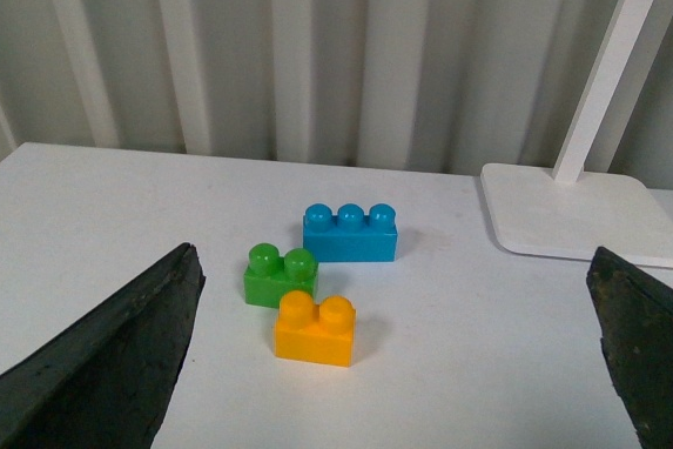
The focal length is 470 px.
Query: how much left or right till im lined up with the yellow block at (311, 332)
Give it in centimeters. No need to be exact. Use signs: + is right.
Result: -4
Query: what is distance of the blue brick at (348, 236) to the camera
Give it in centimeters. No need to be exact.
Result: 47
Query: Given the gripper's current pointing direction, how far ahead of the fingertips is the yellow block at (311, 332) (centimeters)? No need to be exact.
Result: 18
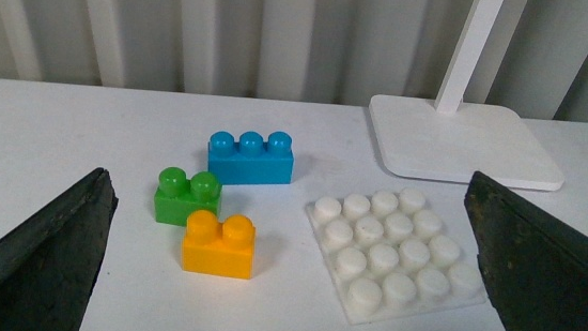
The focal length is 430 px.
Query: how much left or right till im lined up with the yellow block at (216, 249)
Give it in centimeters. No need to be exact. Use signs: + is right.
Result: -3
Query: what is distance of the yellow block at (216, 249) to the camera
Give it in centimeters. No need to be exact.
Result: 38
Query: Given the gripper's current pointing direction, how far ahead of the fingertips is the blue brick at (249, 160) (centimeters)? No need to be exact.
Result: 30
